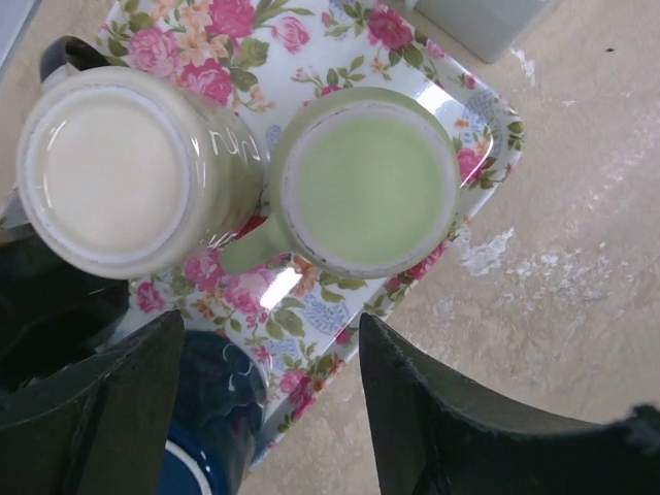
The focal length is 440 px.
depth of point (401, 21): 8 in
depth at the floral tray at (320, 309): 10 in
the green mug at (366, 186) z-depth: 6 in
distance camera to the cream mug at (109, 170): 6 in
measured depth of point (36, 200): 6 in
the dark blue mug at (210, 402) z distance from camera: 8 in
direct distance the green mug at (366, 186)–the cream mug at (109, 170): 4 in
